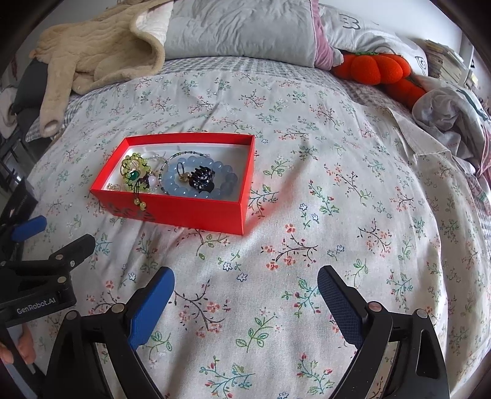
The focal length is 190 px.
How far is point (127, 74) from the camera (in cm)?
34.5
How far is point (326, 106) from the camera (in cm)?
33.8
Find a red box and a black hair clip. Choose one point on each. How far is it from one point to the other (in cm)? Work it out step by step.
Red box: pixel (203, 214), depth ≈ 16.4 cm
Black hair clip: pixel (202, 178), depth ≈ 16.8 cm
Offset across the image ≈ 3.3 cm
Depth offset = 16.8 − 16.4 = 0.4 cm
Distance = √(offset across the image² + depth offset²) = √(3.3² + 0.4²) = 3.3 cm
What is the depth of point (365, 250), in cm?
18.6
